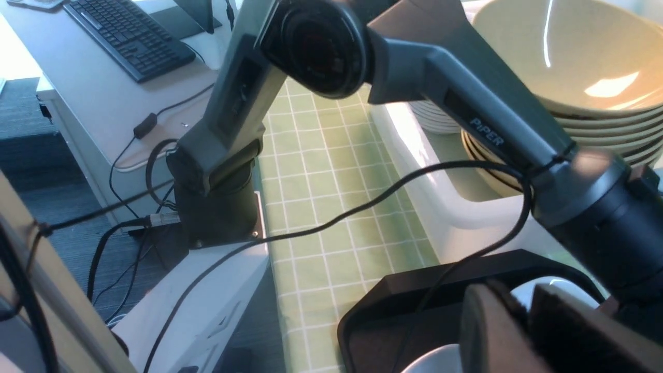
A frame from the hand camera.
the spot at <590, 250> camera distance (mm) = 282
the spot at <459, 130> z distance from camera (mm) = 702
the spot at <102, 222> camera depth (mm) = 1610
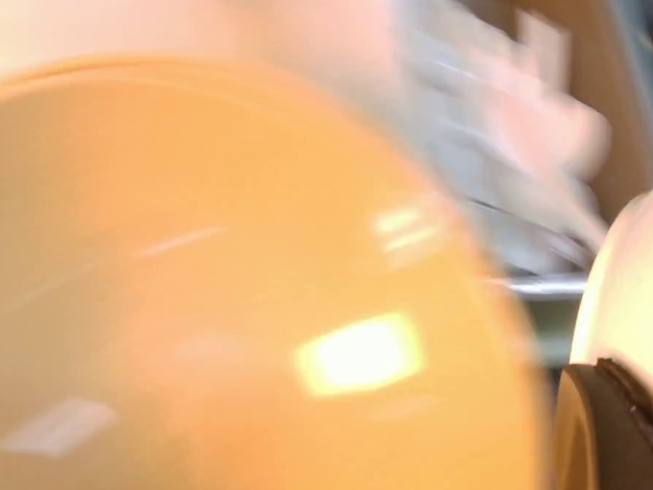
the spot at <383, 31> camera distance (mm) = 404
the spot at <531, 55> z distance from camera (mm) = 505
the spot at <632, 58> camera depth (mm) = 508
